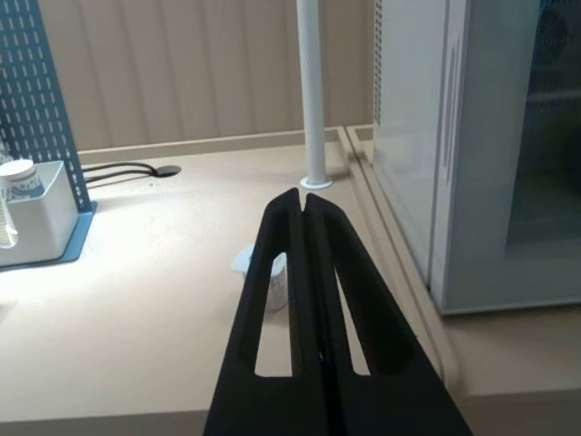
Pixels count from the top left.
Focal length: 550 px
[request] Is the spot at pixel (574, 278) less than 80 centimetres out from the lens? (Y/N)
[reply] Y
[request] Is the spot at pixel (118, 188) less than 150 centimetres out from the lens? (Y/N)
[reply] Y
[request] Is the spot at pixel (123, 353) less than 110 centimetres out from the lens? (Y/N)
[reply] Y
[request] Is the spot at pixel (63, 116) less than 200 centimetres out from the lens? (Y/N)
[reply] Y
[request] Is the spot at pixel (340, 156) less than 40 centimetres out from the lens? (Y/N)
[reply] N
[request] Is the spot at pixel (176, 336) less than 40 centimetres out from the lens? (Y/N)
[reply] N
